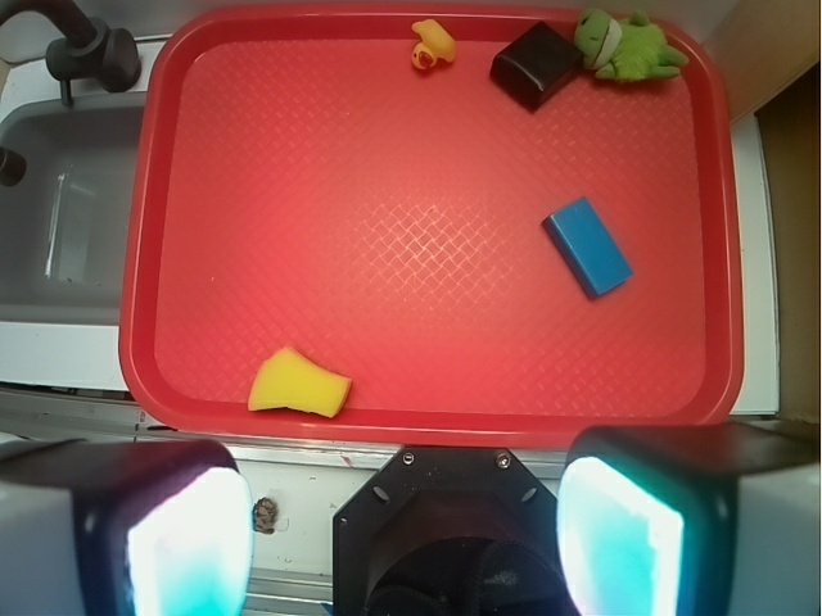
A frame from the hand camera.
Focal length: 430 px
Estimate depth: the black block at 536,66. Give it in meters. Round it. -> About 0.28 m.
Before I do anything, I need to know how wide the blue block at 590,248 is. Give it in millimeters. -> About 33 mm.
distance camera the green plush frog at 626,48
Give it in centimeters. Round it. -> About 27 cm.
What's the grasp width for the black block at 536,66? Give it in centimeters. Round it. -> About 5 cm.
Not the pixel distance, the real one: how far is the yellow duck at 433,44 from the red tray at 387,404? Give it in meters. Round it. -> About 0.25 m.
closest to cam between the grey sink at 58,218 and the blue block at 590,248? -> The blue block.
